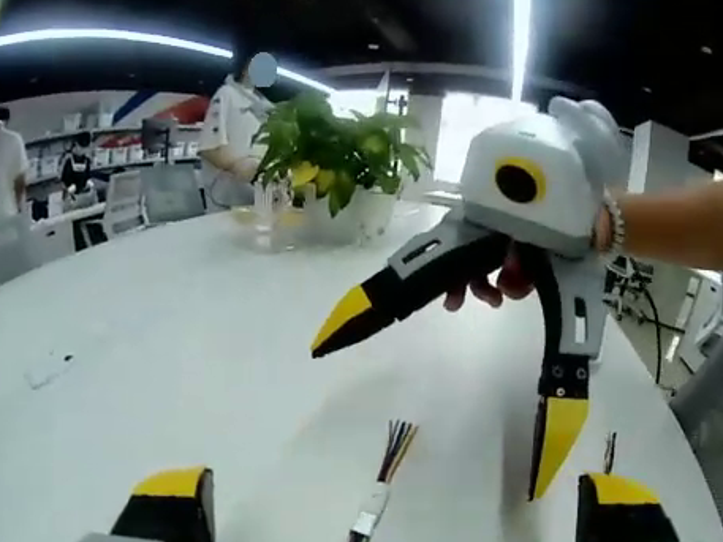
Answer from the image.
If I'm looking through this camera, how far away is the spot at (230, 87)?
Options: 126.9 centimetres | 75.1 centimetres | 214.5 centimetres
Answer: 126.9 centimetres
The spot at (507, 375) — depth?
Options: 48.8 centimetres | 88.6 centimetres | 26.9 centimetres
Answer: 26.9 centimetres
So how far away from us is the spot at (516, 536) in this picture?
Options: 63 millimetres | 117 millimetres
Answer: 117 millimetres
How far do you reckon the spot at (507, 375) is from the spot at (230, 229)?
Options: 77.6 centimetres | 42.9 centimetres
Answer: 77.6 centimetres
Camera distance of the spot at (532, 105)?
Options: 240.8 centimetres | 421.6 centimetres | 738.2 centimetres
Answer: 421.6 centimetres
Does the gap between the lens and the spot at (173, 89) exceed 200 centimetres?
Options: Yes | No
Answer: Yes
